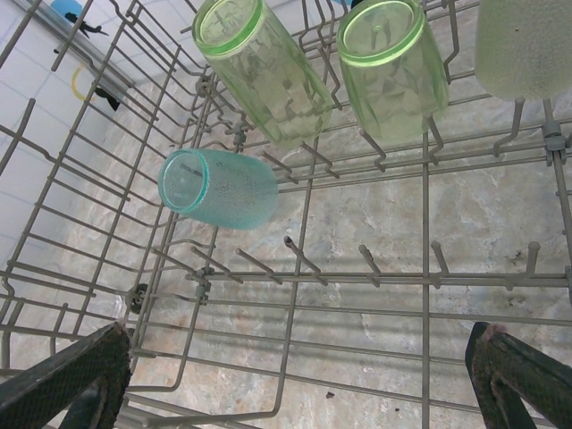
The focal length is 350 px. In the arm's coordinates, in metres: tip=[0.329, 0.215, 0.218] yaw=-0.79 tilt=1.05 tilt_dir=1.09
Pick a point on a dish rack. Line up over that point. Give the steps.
Dish rack: pixel (181, 267)
Spot straight below the gripper: (433, 387)
Error right in the image ≈ -0.236 m
Error up in the image ≈ 0.125 m
Image right, in the arm's axes = (cos(yaw), sin(yaw)) = (cos(-0.79), sin(-0.79)) = (0.704, -0.710)
Image up, in the arm's axes = (-sin(yaw), cos(yaw)) = (0.710, 0.704)
Move = error right * image right + error up * image up = -0.236 * (0.704, -0.710) + 0.125 * (0.710, 0.704) = (-0.077, 0.256) m
Goal = tip + move = (0.329, 0.215) + (-0.077, 0.256) = (0.252, 0.471) m
Length of the move = sqrt((-0.077)^2 + 0.256^2) = 0.267 m
Lined up already (within 0.02 m)? 0.267 >= 0.02, so no
